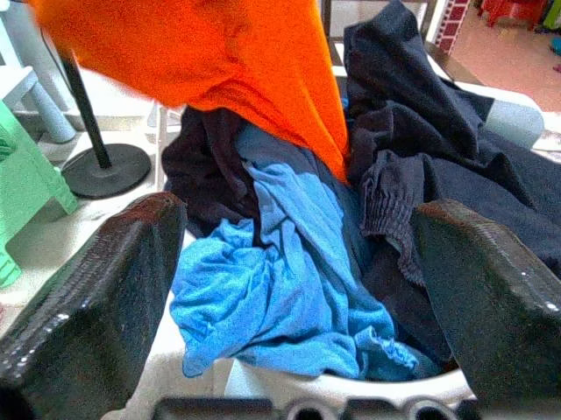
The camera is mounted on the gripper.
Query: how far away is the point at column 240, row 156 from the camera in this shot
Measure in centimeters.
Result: 31.3
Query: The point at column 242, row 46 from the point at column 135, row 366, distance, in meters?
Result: 0.241
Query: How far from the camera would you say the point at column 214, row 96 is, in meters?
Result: 0.304
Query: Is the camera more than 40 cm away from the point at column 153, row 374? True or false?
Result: True.
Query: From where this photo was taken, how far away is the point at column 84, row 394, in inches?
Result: 2.4
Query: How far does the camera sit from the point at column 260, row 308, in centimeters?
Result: 23.9
